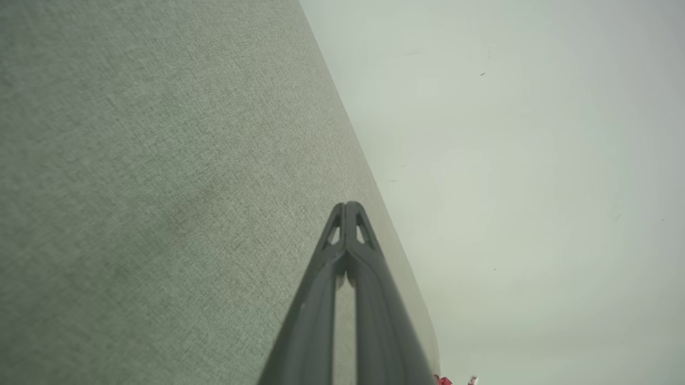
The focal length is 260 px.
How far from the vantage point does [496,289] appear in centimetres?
82.0

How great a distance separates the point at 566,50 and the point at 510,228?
16.90 inches

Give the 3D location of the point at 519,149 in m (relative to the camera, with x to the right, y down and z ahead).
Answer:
(0.406, -0.126, 0.587)

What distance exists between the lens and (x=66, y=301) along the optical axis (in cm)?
9.4

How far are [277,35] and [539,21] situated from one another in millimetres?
495

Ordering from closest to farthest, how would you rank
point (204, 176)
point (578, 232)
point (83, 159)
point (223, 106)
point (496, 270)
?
point (83, 159)
point (204, 176)
point (223, 106)
point (578, 232)
point (496, 270)

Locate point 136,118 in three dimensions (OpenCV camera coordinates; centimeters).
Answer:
(-10.7, -4.4, 12.9)

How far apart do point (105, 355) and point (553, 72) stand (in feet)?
2.407

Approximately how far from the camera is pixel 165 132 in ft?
0.462

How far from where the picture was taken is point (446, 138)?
23.46 inches

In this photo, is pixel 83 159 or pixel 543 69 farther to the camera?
pixel 543 69

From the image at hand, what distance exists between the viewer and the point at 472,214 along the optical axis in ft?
2.265

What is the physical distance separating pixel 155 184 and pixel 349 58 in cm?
50.6

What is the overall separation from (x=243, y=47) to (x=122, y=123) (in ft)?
0.481

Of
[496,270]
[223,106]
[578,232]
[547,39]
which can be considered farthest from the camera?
[496,270]

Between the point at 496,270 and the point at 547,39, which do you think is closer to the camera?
the point at 547,39

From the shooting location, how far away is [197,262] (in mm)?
142

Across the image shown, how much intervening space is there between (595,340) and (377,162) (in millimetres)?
1000

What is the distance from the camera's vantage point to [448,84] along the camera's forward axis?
535 millimetres

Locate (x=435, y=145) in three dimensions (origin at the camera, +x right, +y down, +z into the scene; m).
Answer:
(0.217, -0.139, 0.606)

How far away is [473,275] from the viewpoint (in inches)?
31.64

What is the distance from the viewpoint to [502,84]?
0.524 metres

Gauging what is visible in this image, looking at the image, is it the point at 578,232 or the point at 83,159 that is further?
the point at 578,232
